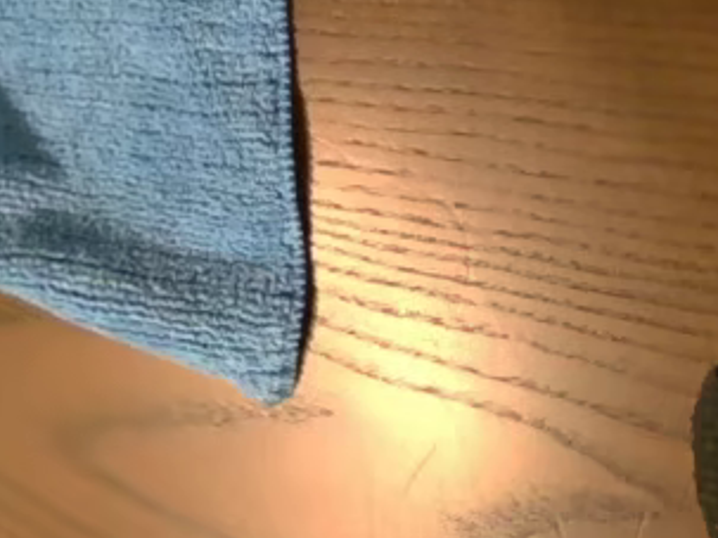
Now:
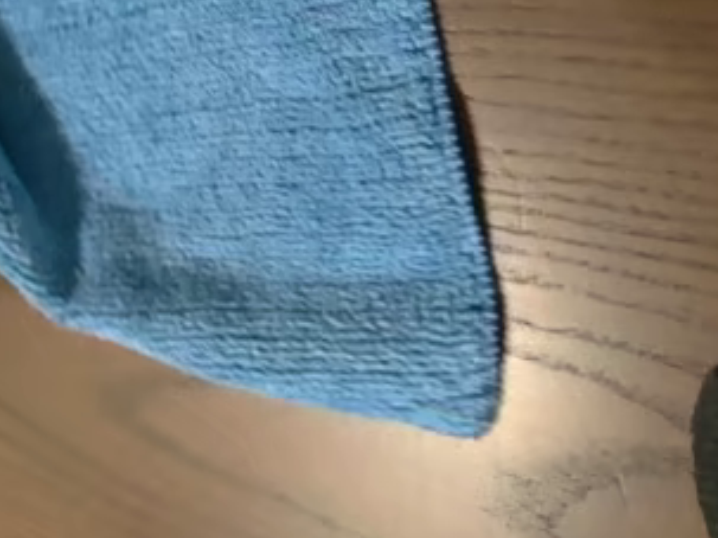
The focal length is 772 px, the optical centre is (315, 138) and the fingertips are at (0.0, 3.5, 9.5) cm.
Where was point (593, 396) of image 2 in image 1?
[533, 442]
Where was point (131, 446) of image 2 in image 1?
[82, 487]
